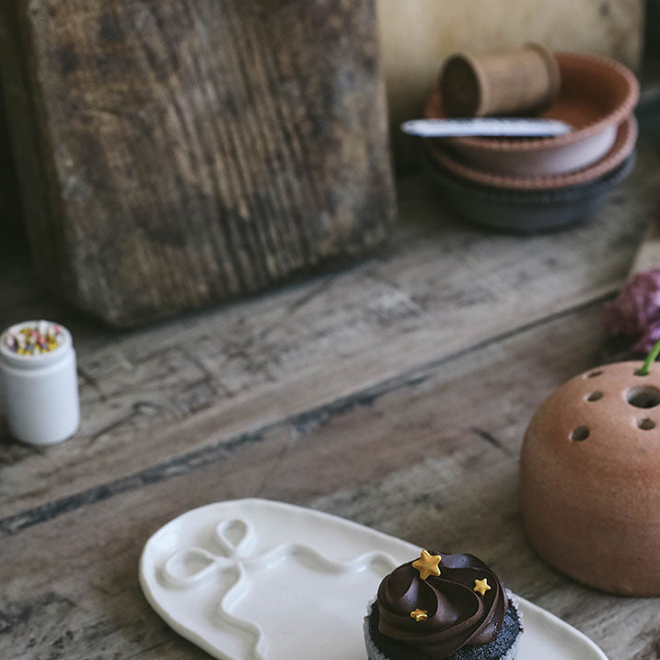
Measure the width of the stacked terracotta bowl near (542, 160) from the image. Use a full sentence.
Width-wise, the stacked terracotta bowl near (542, 160) comes in at 126 mm.
How much distance separates the camera from the white ceramic oval tray? Use a full sentence.
From the lens, the white ceramic oval tray is about 763 mm away.
